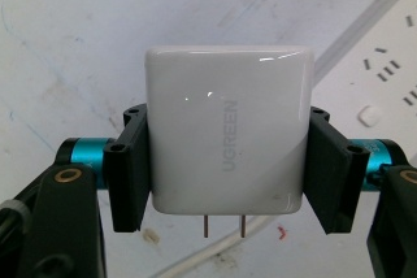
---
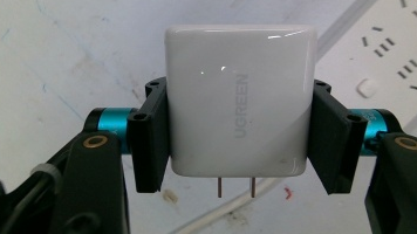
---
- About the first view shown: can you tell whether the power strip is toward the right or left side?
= right
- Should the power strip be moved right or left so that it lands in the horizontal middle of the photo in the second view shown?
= left
